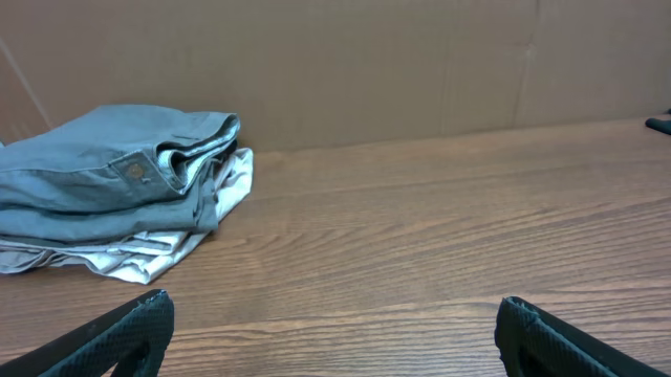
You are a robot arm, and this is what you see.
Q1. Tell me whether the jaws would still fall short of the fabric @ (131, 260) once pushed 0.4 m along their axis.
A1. No.

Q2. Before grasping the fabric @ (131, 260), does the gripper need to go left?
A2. Yes.

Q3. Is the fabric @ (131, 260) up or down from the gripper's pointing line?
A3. Down.

